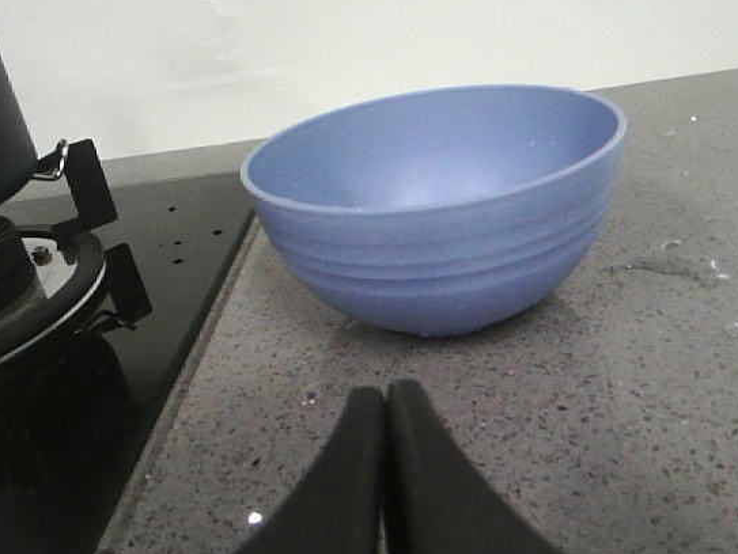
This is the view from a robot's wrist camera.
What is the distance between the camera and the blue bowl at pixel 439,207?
~20.2 centimetres.
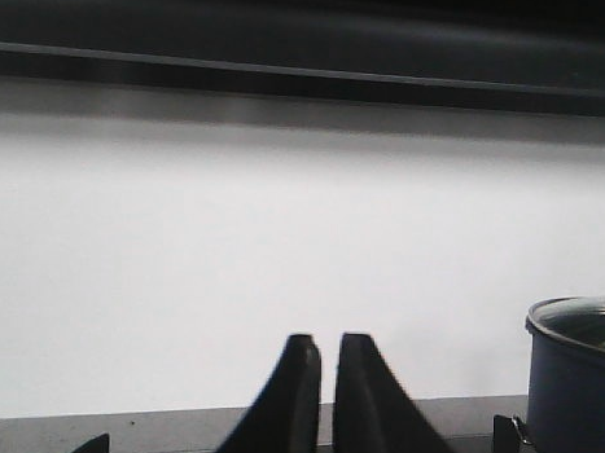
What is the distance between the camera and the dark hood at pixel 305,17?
~56.7 centimetres.
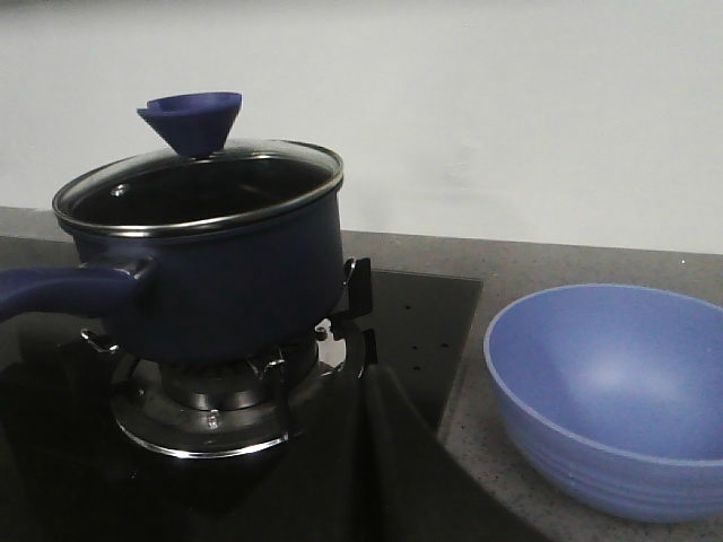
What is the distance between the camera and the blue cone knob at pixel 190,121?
~30.7 centimetres.
